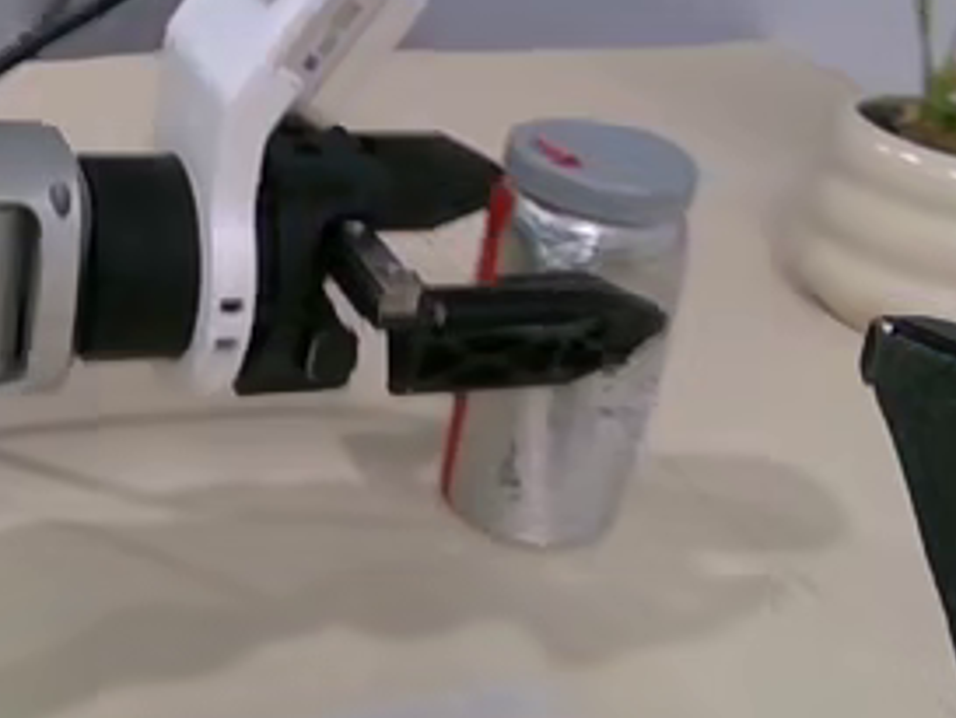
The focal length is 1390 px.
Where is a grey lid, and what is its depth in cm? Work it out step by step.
Pixel: (590, 169)
Edges: (505, 153), (694, 188)
Size in the image = √((694 − 505)² + (188 − 153)²) = 192 px
Physical size ≈ 4.6 cm
Depth = focal length × physical size / size in the image = 1390 × 4.6 / 192 = 33.3 cm
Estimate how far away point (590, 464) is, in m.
0.36
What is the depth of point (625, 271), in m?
0.33
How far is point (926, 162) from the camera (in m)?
0.50
